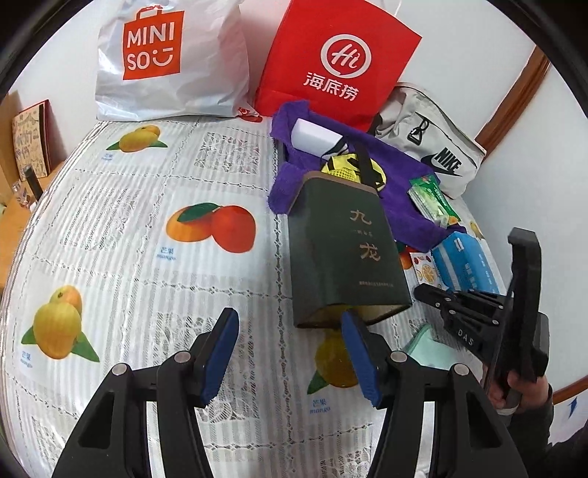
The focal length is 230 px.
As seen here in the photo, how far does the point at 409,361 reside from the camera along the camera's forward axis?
70 millimetres

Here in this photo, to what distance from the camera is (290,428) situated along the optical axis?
130mm

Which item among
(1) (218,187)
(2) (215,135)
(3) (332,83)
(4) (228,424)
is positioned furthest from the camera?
(3) (332,83)

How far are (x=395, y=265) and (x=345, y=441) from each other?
150 mm

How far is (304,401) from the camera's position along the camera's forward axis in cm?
14.4

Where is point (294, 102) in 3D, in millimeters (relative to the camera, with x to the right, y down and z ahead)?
(7, -249, 305)

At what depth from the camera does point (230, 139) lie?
0.895ft

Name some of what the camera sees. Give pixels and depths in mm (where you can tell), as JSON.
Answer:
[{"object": "red paper bag", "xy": [338, 62]}, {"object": "bed", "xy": [154, 279], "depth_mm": 155}, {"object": "dark green box", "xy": [345, 250], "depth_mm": 150}]

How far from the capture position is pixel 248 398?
5.30 inches

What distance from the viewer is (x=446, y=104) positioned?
41.3 cm

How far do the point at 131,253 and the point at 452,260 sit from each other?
38.0cm

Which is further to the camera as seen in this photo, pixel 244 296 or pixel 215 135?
pixel 215 135

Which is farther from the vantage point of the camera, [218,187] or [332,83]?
[332,83]

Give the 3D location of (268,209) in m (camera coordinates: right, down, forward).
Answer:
(-0.022, -0.047, 0.229)

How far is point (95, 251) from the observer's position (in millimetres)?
143

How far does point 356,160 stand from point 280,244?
0.167 m

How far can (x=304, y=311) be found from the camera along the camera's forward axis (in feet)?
0.514

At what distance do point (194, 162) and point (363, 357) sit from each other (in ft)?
0.832
